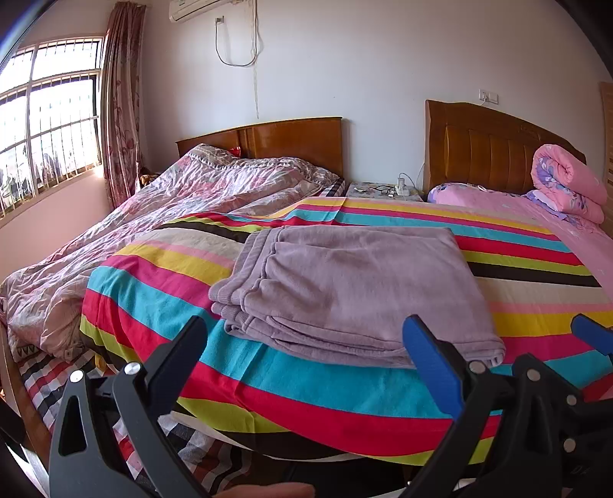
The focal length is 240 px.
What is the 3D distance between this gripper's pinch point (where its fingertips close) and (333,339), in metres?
0.086

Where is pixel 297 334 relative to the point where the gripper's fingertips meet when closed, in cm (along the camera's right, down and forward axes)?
(-0.7, 4.0, 7.7)

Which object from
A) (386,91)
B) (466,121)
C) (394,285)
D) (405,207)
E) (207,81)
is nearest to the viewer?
(394,285)

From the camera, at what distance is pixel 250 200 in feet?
3.695

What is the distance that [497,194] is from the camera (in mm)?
1095

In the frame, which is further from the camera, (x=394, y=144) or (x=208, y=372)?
(x=394, y=144)

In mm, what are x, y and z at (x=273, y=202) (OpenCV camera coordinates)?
(-152, -244, 1132)

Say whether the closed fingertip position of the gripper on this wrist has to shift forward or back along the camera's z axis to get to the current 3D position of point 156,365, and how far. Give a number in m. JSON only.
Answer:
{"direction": "back", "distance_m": 0.064}

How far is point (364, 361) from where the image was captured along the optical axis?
0.200 m

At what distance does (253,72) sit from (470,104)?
5.360ft

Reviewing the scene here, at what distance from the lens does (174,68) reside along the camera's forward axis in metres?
1.470

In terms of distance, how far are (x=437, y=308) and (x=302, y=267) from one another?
0.163 metres

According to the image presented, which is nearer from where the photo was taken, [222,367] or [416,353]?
[416,353]

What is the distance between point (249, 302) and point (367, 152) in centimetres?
163.2

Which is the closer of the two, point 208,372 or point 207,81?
point 208,372

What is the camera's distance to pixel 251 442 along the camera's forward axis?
19.6cm

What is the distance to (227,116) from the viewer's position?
1666 millimetres

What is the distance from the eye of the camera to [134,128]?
1509 mm

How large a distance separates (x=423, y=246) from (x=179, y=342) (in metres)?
0.325

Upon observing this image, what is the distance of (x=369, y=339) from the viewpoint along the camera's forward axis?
0.197 metres

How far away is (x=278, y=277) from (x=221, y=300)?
0.239 ft

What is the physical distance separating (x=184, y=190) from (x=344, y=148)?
118.5cm

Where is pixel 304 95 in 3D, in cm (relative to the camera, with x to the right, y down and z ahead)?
(-0.4, -115.1, 146.4)

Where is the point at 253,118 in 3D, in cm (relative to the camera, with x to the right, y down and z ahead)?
(-40.6, -106.0, 163.7)

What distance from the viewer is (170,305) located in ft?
0.984

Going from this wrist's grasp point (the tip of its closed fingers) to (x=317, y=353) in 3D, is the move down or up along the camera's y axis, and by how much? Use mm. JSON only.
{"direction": "down", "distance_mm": 60}

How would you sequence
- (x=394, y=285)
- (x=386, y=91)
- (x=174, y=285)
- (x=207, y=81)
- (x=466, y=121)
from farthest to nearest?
(x=207, y=81) > (x=386, y=91) > (x=466, y=121) > (x=174, y=285) > (x=394, y=285)
